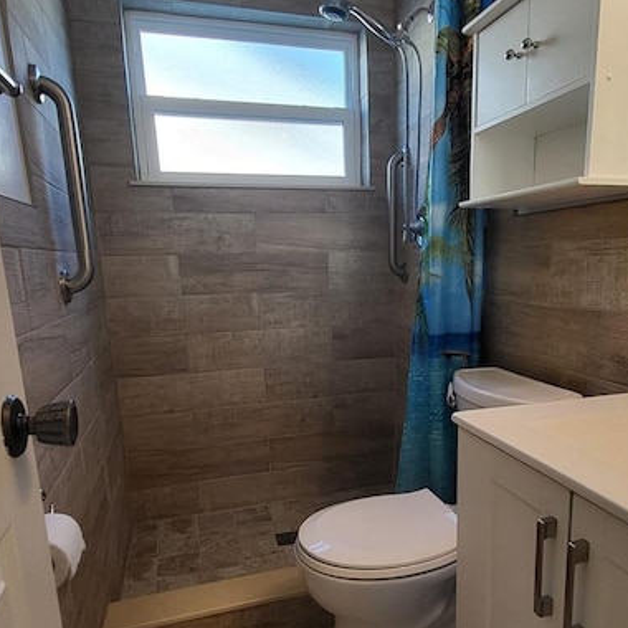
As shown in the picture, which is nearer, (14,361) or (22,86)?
(14,361)

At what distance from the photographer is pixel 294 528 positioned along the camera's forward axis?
90.4 inches

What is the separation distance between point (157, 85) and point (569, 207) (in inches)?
70.2

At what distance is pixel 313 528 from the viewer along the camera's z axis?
4.68 feet

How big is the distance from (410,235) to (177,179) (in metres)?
1.00

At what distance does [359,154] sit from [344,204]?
249 millimetres

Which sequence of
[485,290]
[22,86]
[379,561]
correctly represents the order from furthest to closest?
[485,290], [22,86], [379,561]

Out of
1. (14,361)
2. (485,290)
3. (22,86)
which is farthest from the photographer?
(485,290)

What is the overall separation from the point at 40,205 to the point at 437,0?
51.5 inches

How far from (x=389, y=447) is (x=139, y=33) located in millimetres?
2098

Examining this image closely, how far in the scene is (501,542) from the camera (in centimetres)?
86

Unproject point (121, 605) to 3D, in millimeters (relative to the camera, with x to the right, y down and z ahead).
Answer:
(-618, 949, 1680)

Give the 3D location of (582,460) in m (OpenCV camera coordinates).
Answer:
(0.40, 0.22, 0.73)

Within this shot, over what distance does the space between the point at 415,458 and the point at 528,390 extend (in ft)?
1.81

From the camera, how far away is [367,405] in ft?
8.54

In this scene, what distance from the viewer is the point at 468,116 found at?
1.72m

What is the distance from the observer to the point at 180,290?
241 centimetres

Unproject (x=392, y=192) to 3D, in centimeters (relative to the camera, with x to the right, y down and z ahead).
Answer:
(34, -49, 230)

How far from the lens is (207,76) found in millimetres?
2469

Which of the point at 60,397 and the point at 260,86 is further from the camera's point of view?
the point at 260,86

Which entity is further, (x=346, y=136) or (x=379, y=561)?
(x=346, y=136)

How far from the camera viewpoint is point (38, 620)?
0.68 meters

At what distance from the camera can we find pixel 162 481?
2.44 metres
